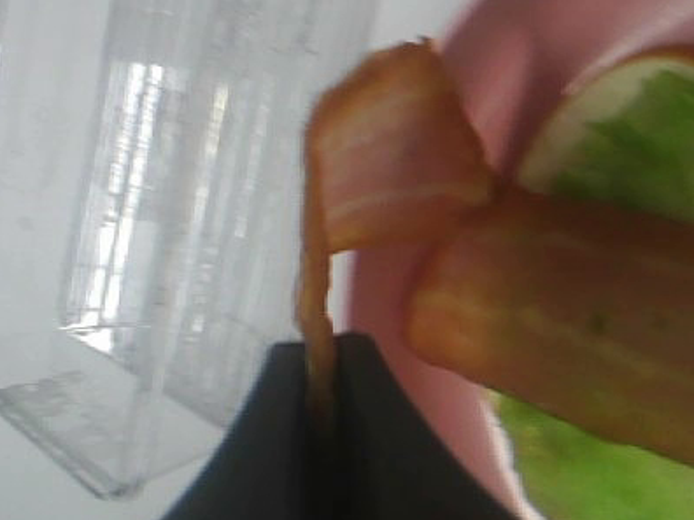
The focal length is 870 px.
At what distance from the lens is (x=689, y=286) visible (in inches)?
6.50

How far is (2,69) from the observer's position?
33.3cm

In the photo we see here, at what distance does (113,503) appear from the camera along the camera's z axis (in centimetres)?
32.8

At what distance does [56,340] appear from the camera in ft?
1.162

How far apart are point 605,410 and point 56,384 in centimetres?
20.8

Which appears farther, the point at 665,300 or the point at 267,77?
the point at 267,77

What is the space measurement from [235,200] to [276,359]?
0.585 feet

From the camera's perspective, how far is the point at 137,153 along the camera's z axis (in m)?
0.325

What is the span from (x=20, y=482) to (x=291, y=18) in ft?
0.750

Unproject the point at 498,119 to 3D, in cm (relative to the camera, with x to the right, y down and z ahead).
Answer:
(3.6, -3.3, 20.8)

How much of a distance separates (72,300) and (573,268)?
0.762 feet

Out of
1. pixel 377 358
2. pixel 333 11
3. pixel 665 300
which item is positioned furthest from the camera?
pixel 333 11

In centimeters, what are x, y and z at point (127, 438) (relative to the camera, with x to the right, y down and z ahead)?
(-6.4, 5.1, 25.7)

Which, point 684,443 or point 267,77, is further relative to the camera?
point 267,77

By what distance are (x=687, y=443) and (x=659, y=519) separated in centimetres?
1.7

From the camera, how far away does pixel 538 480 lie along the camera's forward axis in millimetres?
189

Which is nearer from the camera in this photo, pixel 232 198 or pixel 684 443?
pixel 684 443

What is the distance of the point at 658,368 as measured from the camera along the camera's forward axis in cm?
16.9

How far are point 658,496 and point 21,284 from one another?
27.6 centimetres

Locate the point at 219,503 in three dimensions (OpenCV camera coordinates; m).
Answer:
(-0.011, 0.022, 0.080)

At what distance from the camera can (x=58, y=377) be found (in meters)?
0.324

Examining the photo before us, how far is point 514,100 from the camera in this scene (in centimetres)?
20.5

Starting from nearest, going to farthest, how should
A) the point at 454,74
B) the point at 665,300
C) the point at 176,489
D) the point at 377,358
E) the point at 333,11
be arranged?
the point at 377,358, the point at 665,300, the point at 454,74, the point at 333,11, the point at 176,489
